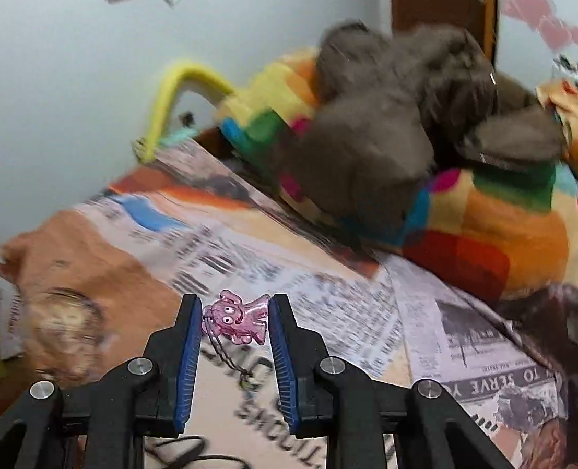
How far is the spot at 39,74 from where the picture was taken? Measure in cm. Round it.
74 centimetres.
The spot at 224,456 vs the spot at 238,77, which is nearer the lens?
I'd say the spot at 224,456.
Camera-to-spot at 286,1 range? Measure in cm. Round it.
Its depth is about 142 centimetres.
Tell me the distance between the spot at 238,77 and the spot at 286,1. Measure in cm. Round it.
56 centimetres
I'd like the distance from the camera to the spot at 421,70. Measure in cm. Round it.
Close to 41 centimetres.
